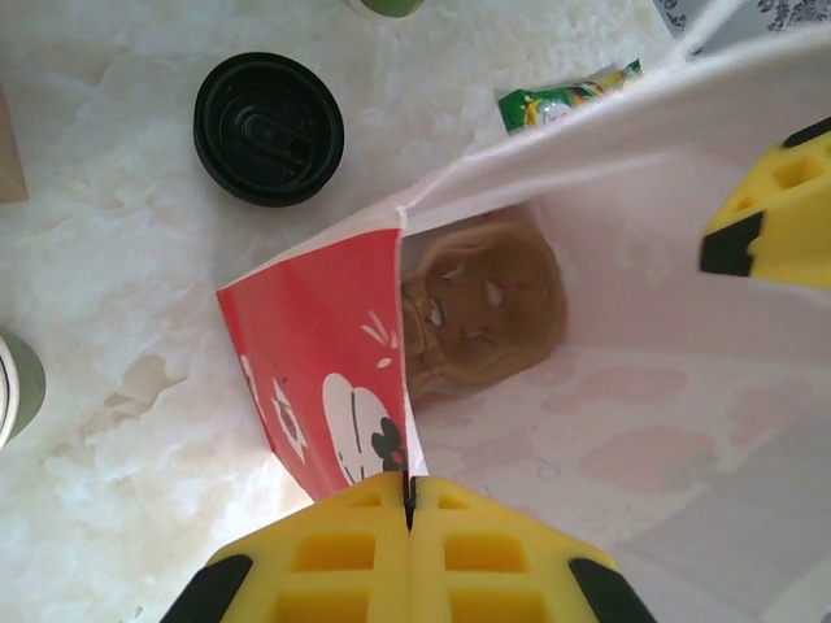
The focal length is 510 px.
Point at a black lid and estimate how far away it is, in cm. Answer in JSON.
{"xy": [266, 117], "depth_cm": 32.1}
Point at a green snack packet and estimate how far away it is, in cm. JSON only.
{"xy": [523, 109], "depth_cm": 41.2}
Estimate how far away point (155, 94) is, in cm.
31.8
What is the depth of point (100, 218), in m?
0.30
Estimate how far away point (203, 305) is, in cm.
31.8
